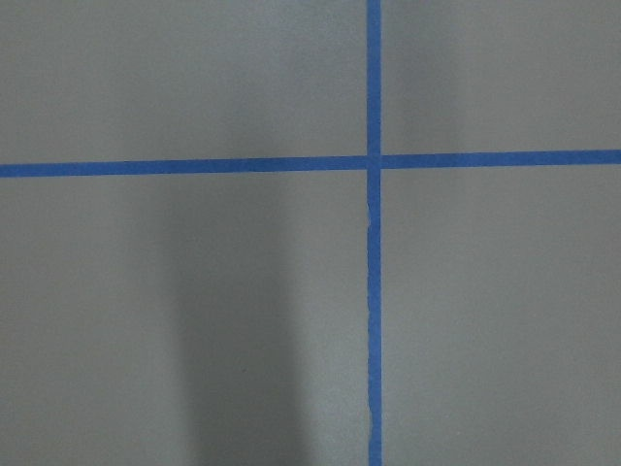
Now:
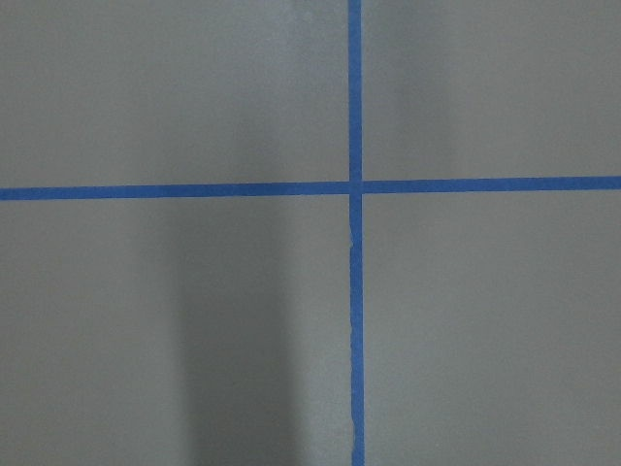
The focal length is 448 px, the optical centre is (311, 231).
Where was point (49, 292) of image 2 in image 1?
[47, 275]
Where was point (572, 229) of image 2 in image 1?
[606, 207]
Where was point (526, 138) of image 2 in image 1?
[559, 108]
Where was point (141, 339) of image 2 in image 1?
[145, 324]
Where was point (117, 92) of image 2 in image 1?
[115, 59]
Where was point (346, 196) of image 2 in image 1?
[364, 172]
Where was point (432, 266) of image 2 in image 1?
[455, 246]
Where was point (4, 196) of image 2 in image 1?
out of view
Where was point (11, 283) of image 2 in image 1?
[6, 266]
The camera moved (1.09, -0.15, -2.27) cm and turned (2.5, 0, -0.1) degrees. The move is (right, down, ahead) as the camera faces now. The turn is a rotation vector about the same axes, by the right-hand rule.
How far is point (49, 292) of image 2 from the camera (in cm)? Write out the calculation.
In image 1: (47, 275)
Lens distortion: small
Without the rotation = (47, 275) rotated by (-2.5, 0, 0.1) degrees = (46, 294)
Shift in x = 46 - 49 = -3 px, too small to triangulate
Depth: about 36.3 cm
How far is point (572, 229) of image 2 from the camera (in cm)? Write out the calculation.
In image 1: (606, 207)
Lens distortion: small
Without the rotation = (606, 207) rotated by (-2.5, 0, 0.1) degrees = (606, 227)
Shift in x = 606 - 572 = 34 px
Pixels from centre = 606 - 311 = 295 px
Depth = (focal length * move right - pixels from centre * move ahead) / shift = (448 * 1.09 - 295 * (-2.27)) / 34 = (488.32 - (-669.65)) / 34 = 1157.97 / 34 = 34.1 cm
